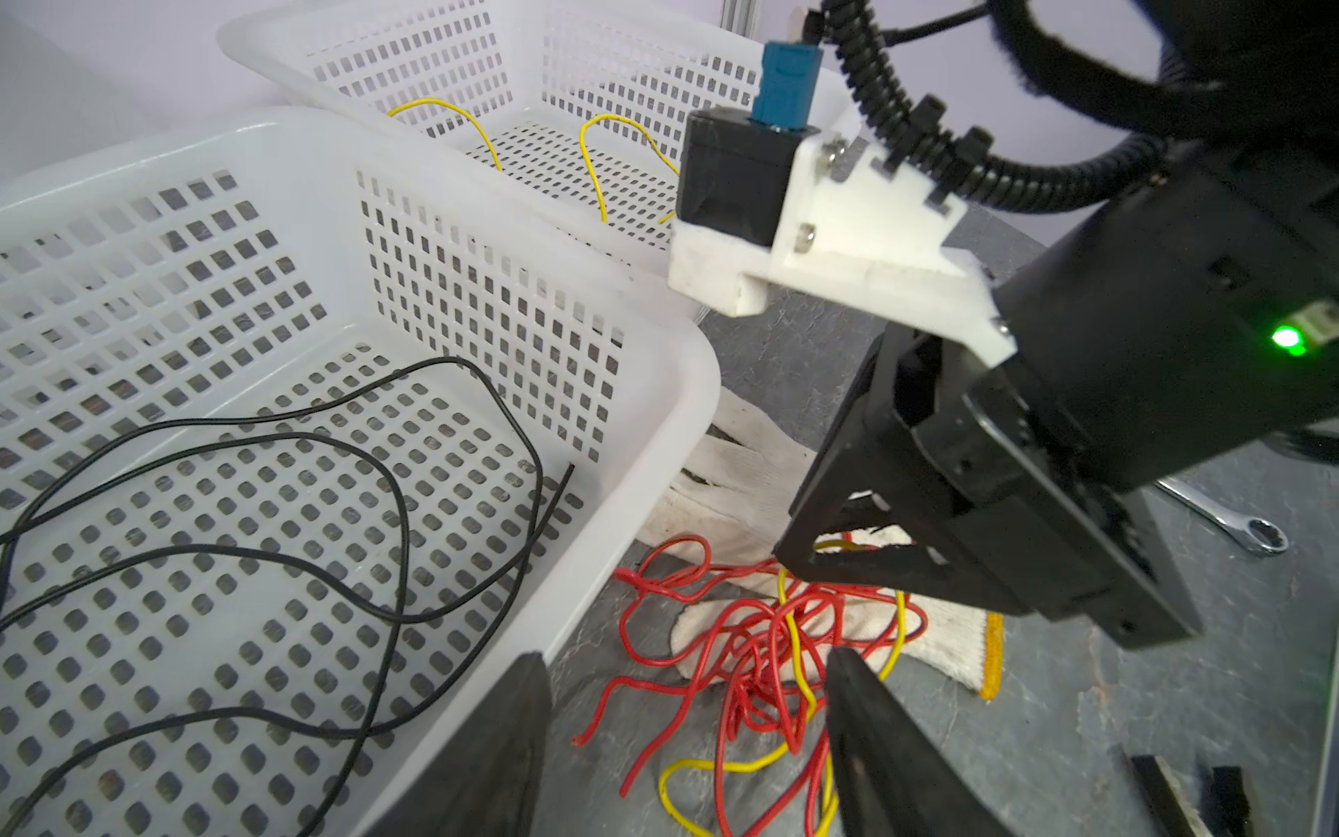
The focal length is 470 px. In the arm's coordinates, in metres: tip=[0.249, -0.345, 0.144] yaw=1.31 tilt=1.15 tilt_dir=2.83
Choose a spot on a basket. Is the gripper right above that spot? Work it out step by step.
Basket: pixel (234, 266)
Where the gripper would land: (638, 753)
Error right in the picture: about -0.209 m
Error up in the picture: about 0.179 m
Picture right, in the arm's axes = (cos(yaw), sin(yaw)) = (cos(1.31), sin(1.31)) = (0.258, 0.966)
Picture up, in the arm's axes = (-sin(yaw), cos(yaw)) = (-0.966, 0.258)
Move = error right * picture right + error up * picture up = -0.209 * (0.258, 0.966) + 0.179 * (-0.966, 0.258) = (-0.227, -0.156) m
Target = tip + move = (0.249, -0.345) + (-0.227, -0.156) = (0.022, -0.501) m
Distance to move = sqrt((-0.227)^2 + (-0.156)^2) = 0.275 m
Lined up (within 0.02 m)? 0.275 >= 0.02, so no
